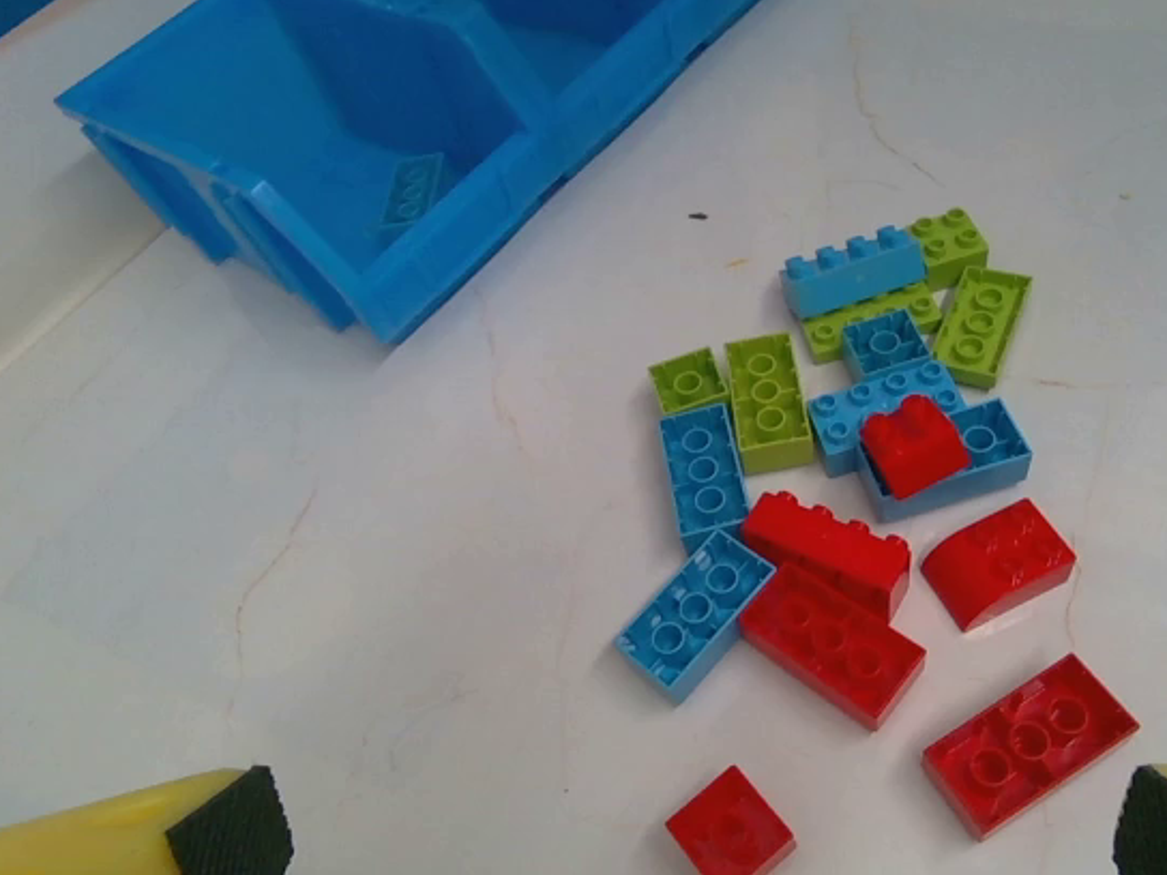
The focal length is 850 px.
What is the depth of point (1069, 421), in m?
0.366
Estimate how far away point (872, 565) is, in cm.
31.5
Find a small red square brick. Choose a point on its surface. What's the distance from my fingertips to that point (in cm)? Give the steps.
Where the fingertips would meet: at (695, 810), depth ≈ 9.4 cm
Small red square brick: at (730, 833), depth ≈ 28.2 cm
Forward = object depth - fingertip depth = 28.2 - 9.4 = 18.8 cm
Right of the fingertips ≈ 1.5 cm
Down from the fingertips ≈ 7.8 cm
Total distance = √(forward² + right² + down²) = √(18.8² + 1.5² + 7.8²) = 20.4 cm
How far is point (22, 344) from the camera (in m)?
0.555
